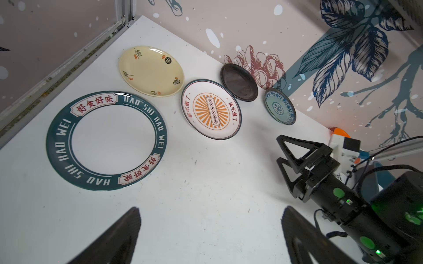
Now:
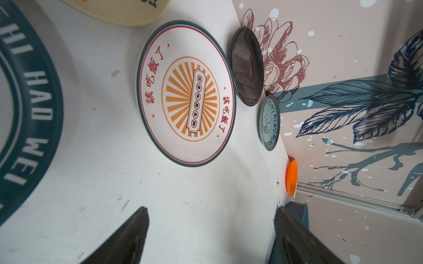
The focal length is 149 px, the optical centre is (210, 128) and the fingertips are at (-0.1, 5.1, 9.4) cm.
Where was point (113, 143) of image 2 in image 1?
[182, 136]
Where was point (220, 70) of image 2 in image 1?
[220, 91]
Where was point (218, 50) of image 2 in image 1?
[214, 83]
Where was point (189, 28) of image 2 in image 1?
[195, 82]
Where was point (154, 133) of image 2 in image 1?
[198, 129]
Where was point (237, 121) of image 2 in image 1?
[244, 113]
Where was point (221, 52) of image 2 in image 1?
[216, 83]
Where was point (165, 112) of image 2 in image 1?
[198, 120]
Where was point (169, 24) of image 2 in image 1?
[186, 85]
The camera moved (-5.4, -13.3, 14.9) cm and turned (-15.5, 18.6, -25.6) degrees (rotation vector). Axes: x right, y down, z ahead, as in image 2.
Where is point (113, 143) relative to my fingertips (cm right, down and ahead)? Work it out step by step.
Match in image 1: (182, 136)
Lens distortion: small
Corrected for the turn = (182, 136) rotated by (15.5, -18.6, 25.6) degrees = (135, 67)
Shift in y = 67 − 143 = -76 px
Pixels from centre = 67 − 128 = -61 px
Depth = (focal length × move down − pixels from centre × move ahead) ÷ shift = (149 × (-13.3) − (-61) × 14.9) ÷ (-76) = (-1981.7 − (-908.9)) ÷ (-76) = -1072.8 ÷ (-76) = 14.1 cm
Right of the camera = (x − centre x) × depth ÷ focal length = (113 − 210) × 14.1 ÷ 149 = -9.2 cm
Down from the camera = (y − centre y) × depth ÷ focal length = (143 − 128) × 14.1 ÷ 149 = 1.4 cm
Offset = (right, down, depth) − fingertips = (-9.2, 1.4, 14.1) − (-0.1, 5.1, 9.4) = (-9.1, -3.7, 4.7) cm
Between the fingers? no
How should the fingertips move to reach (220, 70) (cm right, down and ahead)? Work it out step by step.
Match in image 1: (220, 91)
Lens distortion: small
Corrected for the turn = (220, 91) rotated by (15.5, -18.6, 25.6) degrees = (198, 42)
Shift in y = 42 − 70 = -28 px
Pixels from centre = 42 − 128 = -86 px
Depth = (focal length × move down − pixels from centre × move ahead) ÷ shift = (149 × (-13.3) − (-86) × 14.9) ÷ (-28) = (-1981.7 − (-1281.4)) ÷ (-28) = -700.3 ÷ (-28) = 25.0 cm
Right of the camera ≈ 1.7 cm
Down from the camera ≈ -9.1 cm
Offset = (right, down, depth) − fingertips = (1.7, -9.1, 25.0) − (-0.1, 5.1, 9.4) = (1.8, -14.2, 15.6) cm
Between the fingers? no
